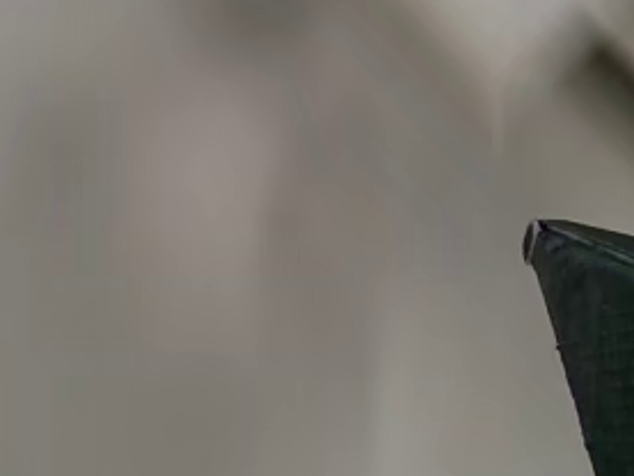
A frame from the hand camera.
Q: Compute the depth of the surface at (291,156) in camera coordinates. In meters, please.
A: 0.215 m
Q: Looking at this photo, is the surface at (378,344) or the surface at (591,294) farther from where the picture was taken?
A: The surface at (378,344)
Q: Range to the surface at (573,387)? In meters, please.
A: 0.099 m
